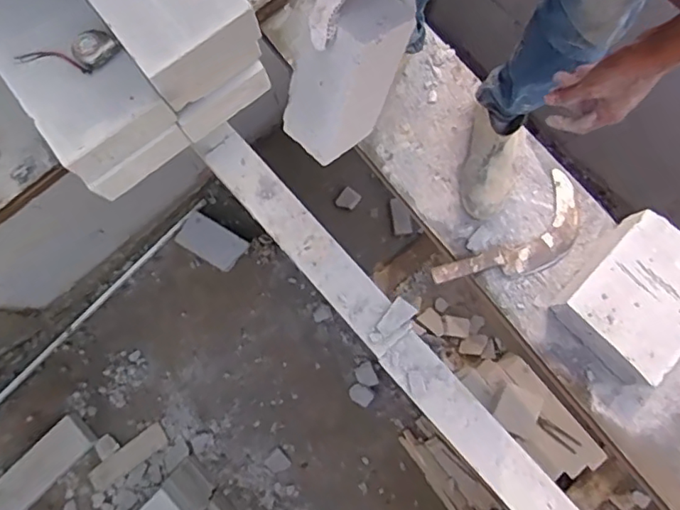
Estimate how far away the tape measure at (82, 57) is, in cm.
94.6
